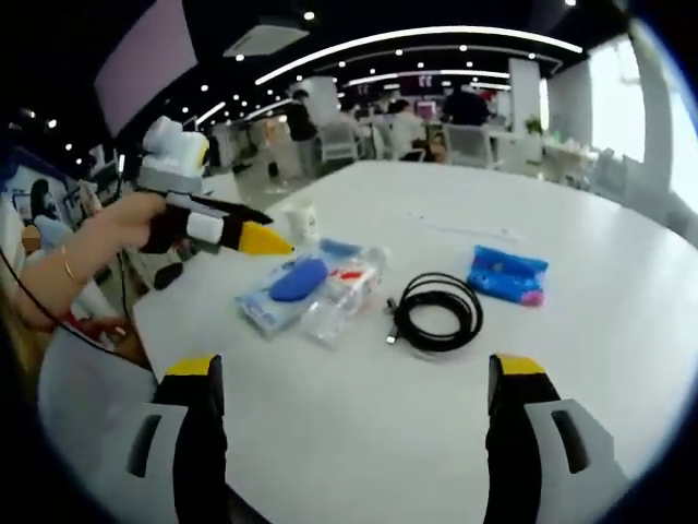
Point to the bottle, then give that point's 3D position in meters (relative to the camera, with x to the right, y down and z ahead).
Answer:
(344, 300), at (-0.011, 0.053, 0.278)

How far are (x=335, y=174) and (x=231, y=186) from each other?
1.343m

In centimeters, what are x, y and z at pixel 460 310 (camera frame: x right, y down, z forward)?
(14.1, 7.0, 27.4)

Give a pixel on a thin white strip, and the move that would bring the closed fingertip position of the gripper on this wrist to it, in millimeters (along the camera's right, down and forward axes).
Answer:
[469,231], offset (231, -108, 311)

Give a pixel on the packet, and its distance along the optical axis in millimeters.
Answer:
[507, 273], 297 millimeters

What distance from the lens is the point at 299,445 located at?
165mm

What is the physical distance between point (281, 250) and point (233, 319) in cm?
21.5

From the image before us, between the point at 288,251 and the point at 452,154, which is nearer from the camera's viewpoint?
the point at 288,251

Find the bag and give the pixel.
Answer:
(262, 310)

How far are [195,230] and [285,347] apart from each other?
0.183 meters

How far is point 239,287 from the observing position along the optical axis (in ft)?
1.290

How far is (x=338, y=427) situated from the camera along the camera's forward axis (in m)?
0.182

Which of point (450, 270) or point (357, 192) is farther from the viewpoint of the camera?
point (357, 192)

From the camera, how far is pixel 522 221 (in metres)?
0.446

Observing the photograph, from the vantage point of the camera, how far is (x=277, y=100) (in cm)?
451.2

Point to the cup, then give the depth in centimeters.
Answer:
(297, 221), 46.1 centimeters

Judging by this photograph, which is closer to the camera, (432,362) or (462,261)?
(432,362)

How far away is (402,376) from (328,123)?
3.110 m

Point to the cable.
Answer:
(437, 311)

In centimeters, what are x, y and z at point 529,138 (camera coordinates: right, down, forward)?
(224.6, -151.9, 200.9)

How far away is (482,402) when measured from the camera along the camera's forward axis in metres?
0.173

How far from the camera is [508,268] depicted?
0.969ft

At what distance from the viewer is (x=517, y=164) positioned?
2084 millimetres
